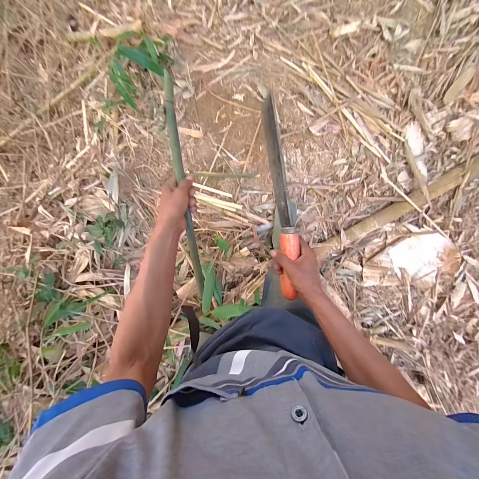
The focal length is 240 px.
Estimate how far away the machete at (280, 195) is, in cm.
46.3
